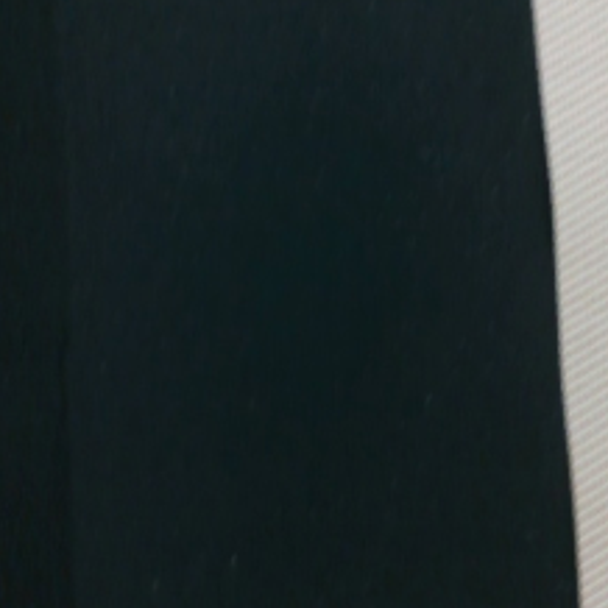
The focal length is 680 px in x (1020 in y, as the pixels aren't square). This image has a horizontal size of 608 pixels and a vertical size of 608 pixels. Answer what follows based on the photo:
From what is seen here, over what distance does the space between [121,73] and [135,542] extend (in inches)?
3.71

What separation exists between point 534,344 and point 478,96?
54 millimetres

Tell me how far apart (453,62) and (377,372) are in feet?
0.22

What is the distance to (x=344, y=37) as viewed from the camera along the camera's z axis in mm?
212

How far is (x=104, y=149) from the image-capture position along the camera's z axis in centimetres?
20.9

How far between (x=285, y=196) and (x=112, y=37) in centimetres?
6.1

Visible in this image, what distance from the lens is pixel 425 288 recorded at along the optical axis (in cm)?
21.1

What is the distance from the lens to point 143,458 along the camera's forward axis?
8.16 inches

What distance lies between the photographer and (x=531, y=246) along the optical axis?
0.694 ft

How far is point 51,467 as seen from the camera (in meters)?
0.21

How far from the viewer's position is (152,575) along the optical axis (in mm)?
206

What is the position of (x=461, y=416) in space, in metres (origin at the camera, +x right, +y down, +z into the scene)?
(0.048, 0.023, 0.210)

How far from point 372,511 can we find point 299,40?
9.9cm

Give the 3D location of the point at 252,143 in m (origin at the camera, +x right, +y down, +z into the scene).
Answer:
(-0.016, -0.033, 0.210)

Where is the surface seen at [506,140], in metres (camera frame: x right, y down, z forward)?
(0.063, -0.034, 0.212)

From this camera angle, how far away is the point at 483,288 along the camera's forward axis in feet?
0.69

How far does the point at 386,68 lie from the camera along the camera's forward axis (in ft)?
0.69
